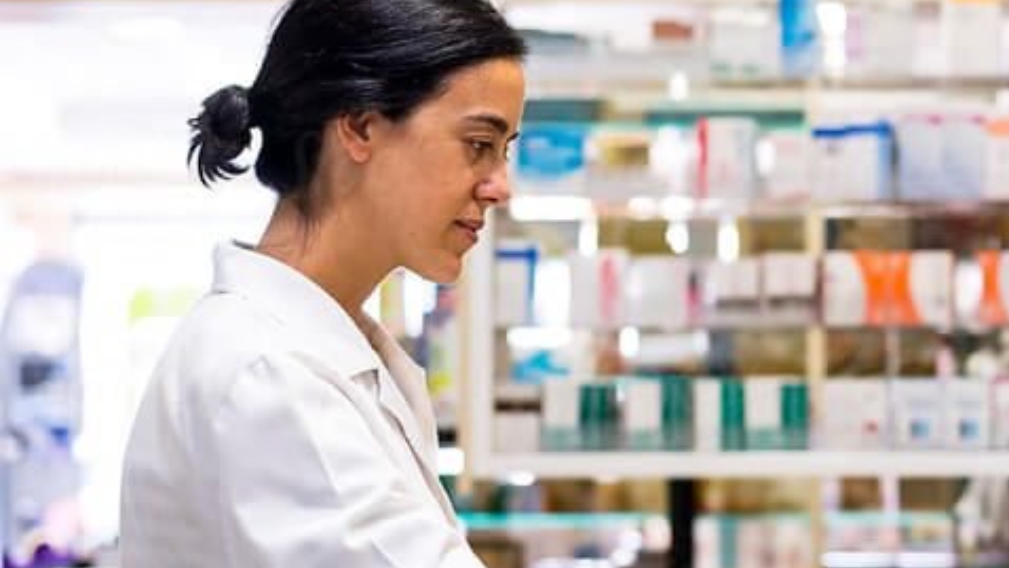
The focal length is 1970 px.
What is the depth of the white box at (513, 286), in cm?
453.5
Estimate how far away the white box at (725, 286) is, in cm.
454.7
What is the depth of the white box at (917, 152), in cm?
450.0
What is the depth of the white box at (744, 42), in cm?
450.4
